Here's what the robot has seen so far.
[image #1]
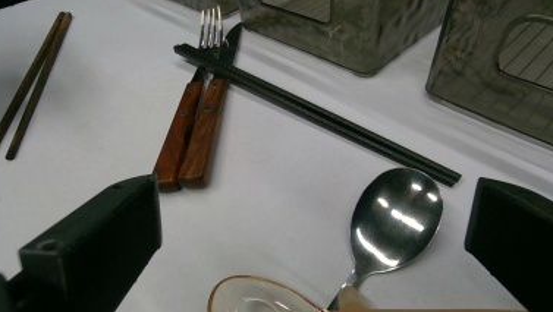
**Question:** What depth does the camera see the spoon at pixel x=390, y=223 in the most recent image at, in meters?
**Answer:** 0.141

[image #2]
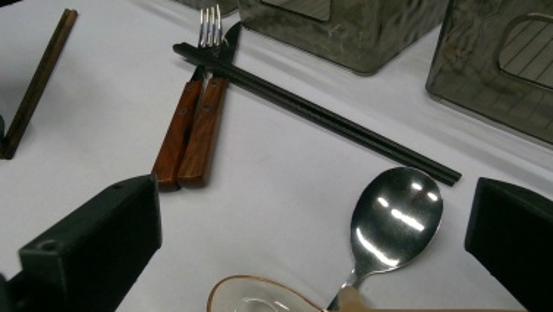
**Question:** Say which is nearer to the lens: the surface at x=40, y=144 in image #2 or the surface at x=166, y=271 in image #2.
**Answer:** surface at x=166, y=271 in image #2

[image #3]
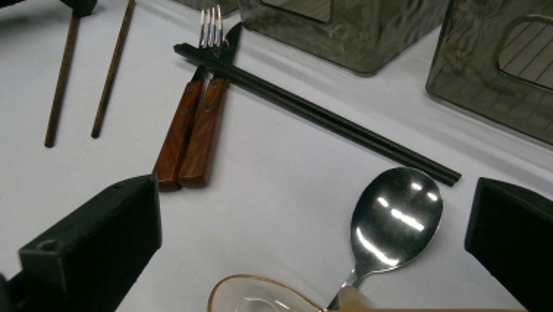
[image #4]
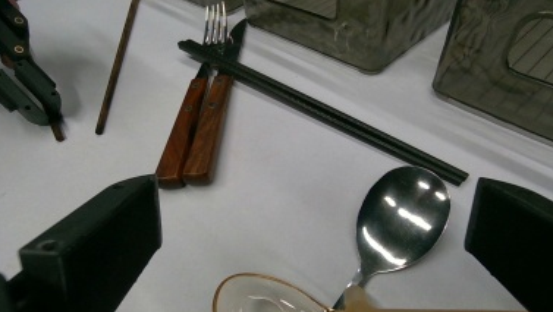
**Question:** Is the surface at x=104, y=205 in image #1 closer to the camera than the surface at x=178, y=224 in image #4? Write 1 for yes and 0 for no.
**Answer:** 1

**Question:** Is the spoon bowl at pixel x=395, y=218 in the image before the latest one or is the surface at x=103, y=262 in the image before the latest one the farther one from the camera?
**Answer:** spoon bowl at pixel x=395, y=218 in the image before the latest one

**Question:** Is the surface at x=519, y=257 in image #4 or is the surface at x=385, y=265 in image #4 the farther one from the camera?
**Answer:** surface at x=385, y=265 in image #4

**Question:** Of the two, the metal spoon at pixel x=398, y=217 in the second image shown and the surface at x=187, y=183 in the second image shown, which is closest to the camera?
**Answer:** metal spoon at pixel x=398, y=217 in the second image shown

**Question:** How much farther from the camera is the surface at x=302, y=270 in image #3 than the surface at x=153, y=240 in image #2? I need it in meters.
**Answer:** 0.062

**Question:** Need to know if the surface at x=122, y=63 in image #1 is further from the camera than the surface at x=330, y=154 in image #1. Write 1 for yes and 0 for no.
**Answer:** 1

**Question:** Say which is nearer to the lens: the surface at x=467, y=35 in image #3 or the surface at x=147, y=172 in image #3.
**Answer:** surface at x=467, y=35 in image #3

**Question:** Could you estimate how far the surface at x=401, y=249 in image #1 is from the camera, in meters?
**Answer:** 0.136

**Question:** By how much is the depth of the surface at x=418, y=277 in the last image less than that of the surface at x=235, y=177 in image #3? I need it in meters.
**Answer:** 0.052

